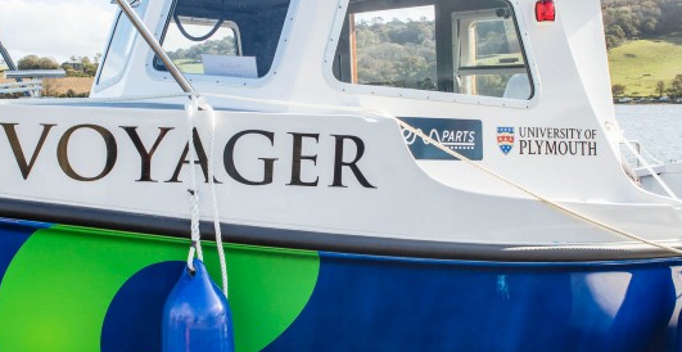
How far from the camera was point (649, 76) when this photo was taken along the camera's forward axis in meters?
70.0

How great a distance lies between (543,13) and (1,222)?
3.04 m

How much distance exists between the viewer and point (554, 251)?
3.95 meters

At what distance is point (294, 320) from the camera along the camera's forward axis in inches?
138

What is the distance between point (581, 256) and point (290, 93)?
1.64 m

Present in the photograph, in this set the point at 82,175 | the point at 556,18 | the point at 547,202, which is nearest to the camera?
the point at 82,175

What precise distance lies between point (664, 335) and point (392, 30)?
2.30m

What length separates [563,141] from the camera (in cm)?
449

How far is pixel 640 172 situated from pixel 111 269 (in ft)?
20.4

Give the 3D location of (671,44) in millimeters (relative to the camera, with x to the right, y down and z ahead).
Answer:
(30190, -12077, 73719)

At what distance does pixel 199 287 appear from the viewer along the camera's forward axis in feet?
10.1

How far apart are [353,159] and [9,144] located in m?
1.40

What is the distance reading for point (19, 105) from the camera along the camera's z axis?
10.3 feet

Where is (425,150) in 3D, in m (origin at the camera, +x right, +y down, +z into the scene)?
(0.43, -0.13, 4.06)

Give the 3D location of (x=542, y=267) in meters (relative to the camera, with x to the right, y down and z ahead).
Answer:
(0.98, 0.44, 3.96)

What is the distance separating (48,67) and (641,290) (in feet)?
11.4

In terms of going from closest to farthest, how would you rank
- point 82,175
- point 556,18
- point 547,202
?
point 82,175
point 547,202
point 556,18

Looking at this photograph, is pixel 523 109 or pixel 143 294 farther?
pixel 523 109

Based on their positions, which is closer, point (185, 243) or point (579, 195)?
point (185, 243)

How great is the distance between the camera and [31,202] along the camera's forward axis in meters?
3.14

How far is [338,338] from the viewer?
3.62 meters

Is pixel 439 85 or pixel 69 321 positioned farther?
pixel 439 85

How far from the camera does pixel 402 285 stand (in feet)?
11.9
